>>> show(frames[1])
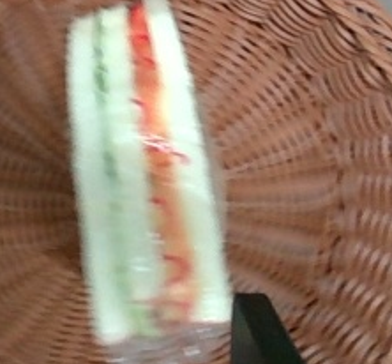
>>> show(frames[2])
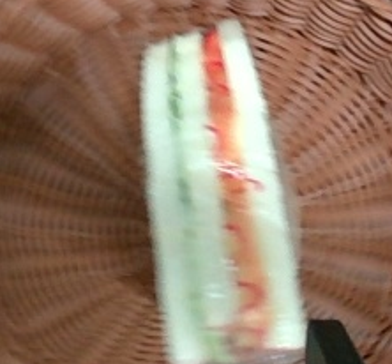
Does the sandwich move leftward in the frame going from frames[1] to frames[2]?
no
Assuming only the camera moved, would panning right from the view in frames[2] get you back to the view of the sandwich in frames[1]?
yes
